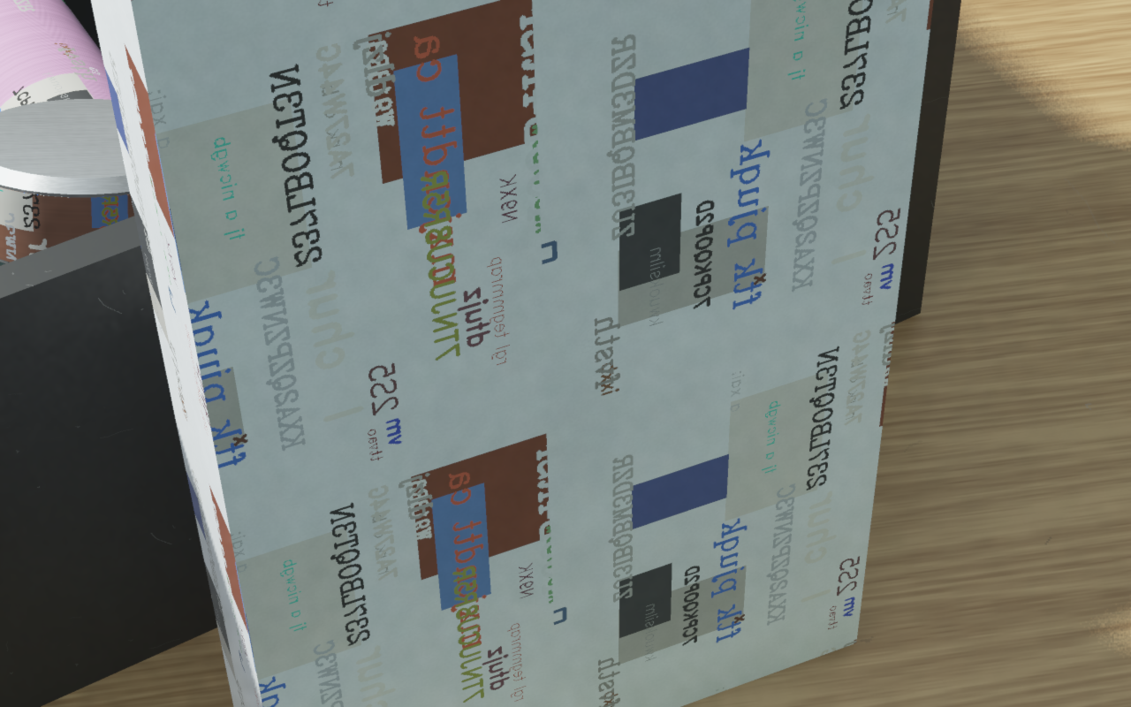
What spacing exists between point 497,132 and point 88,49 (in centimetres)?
38.8

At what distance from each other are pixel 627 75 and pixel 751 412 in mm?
137

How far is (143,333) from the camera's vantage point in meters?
0.644

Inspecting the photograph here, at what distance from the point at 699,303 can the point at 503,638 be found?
4.98 inches

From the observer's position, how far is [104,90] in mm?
840

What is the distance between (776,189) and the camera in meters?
0.575

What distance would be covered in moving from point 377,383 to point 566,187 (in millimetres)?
70

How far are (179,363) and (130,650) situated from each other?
0.609 ft

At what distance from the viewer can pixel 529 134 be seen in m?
0.528

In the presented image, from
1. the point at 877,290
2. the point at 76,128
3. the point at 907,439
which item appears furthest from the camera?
the point at 907,439

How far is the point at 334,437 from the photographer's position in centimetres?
56.9

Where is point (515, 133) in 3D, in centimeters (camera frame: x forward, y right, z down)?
(52.6, -1.2, -5.2)

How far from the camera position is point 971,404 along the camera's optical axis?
809 millimetres

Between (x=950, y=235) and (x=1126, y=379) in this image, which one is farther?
(x=950, y=235)

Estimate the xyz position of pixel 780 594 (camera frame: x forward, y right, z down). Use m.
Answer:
(0.696, 0.067, 0.075)

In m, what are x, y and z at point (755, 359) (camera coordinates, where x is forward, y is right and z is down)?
(0.616, 0.052, 0.002)

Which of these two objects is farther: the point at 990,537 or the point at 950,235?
the point at 950,235

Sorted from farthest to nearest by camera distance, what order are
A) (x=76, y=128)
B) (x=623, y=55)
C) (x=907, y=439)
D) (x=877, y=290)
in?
(x=907, y=439)
(x=76, y=128)
(x=877, y=290)
(x=623, y=55)

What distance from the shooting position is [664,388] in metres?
0.609

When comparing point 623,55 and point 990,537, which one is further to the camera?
point 990,537

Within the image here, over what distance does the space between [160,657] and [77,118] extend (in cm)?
18.3

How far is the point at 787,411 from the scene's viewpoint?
2.090 ft

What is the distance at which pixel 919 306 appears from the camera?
0.840 metres
